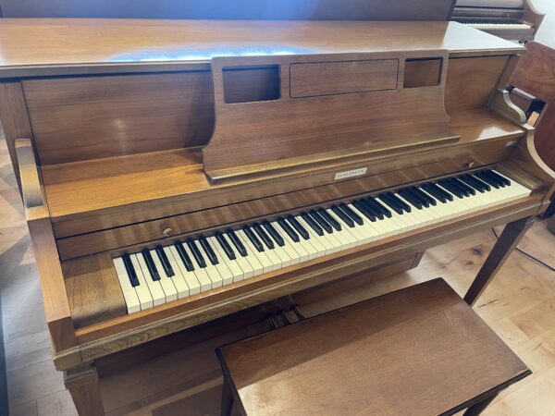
**Question:** If I'm looking through this camera, how far away is the piano keyboard at (x=299, y=236)? Reply in plain English.
**Answer:** Its depth is about 118 cm.

**Question:** Teleop here, how wide is the white piano key at (x=127, y=287) so I can set the jaws? Reply in plain English.
**Answer:** Approximately 2 cm.

